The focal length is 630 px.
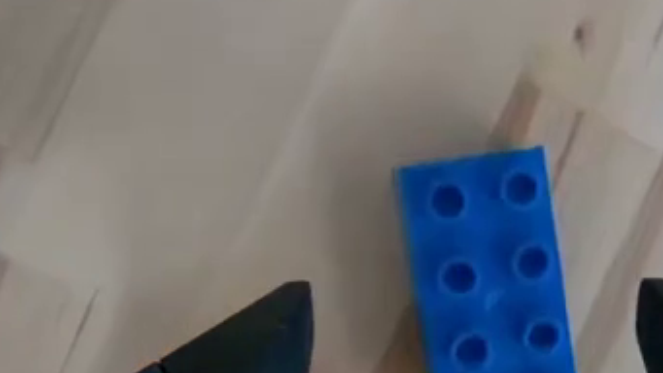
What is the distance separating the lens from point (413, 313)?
15.6cm

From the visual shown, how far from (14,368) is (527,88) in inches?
5.44

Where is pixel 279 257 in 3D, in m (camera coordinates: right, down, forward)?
(-0.012, 0.017, 0.155)

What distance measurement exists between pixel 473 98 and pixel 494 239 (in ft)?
0.127

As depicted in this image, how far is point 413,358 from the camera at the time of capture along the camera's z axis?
0.157 metres

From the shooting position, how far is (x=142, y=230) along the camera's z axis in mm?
153

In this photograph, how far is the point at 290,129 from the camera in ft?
0.503

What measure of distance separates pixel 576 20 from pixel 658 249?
65 mm

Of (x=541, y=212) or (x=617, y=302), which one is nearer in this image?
(x=541, y=212)

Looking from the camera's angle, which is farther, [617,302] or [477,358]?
[617,302]

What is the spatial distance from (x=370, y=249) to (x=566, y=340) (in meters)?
0.051

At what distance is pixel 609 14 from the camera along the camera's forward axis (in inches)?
6.09

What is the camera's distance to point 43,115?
0.151 m

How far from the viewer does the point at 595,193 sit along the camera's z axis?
0.157 m

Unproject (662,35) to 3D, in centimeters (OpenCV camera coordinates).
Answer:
(8.7, -4.0, 15.6)

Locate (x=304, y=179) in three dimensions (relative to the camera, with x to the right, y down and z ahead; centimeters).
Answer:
(-0.6, -0.2, 15.4)

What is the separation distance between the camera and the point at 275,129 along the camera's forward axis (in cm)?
15.3

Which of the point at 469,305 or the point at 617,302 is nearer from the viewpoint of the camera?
the point at 469,305

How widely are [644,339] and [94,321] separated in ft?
0.393

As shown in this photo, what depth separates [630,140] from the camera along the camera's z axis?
0.157 meters

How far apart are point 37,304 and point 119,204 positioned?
0.095ft
